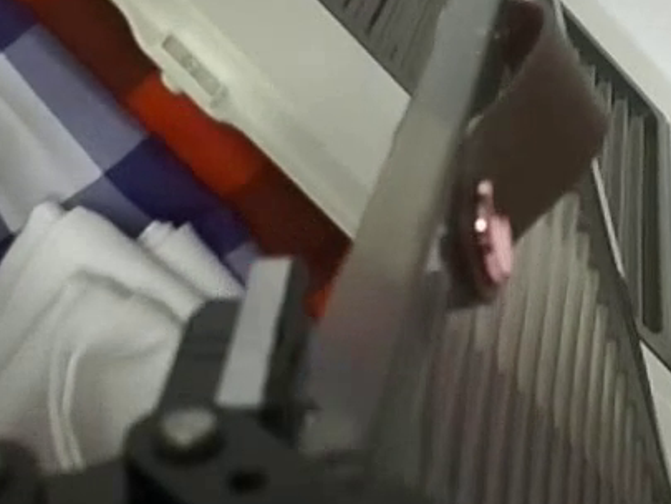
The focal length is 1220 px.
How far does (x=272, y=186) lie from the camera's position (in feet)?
1.118

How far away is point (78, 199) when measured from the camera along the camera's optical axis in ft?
1.149

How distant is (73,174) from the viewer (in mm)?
347

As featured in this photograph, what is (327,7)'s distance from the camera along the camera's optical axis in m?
0.380

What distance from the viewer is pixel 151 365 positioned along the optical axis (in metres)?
0.322

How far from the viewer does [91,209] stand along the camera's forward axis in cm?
35.0

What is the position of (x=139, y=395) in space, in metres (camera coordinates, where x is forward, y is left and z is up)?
(0.322, 0.050, -0.037)

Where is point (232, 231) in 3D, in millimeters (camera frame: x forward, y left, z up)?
(349, 29, 6)

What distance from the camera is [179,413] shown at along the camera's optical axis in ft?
0.393

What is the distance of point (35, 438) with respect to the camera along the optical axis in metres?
0.327

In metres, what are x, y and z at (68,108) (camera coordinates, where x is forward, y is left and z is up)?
(0.341, 0.074, 0.040)

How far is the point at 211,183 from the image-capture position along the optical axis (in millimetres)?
344

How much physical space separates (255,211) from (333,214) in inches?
1.05
